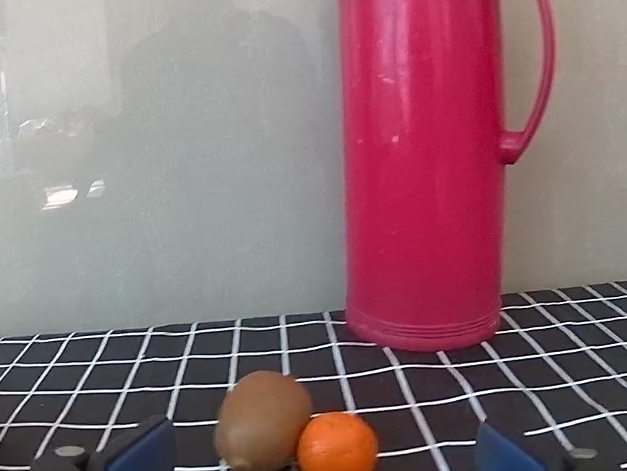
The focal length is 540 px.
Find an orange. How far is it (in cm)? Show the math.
Pixel: (338, 443)
Endpoints: (297, 446), (376, 455)
Apparent size = sqrt((376 - 297)^2 + (455 - 446)^2) = 80 px
Physical size: about 3.9 cm
Distance from the camera = focal length * physical size / apparent size = 540 * 3.9 / 80 = 26.3 cm
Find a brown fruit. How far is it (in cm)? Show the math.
Pixel: (266, 411)
Endpoints: (220, 406), (297, 439)
Apparent size = sqrt((297 - 220)^2 + (439 - 406)^2) = 84 px
Physical size: about 4.3 cm
Distance from the camera = focal length * physical size / apparent size = 540 * 4.3 / 84 = 27.6 cm
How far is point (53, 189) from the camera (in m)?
0.45
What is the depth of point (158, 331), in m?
0.45
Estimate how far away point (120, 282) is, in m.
0.49
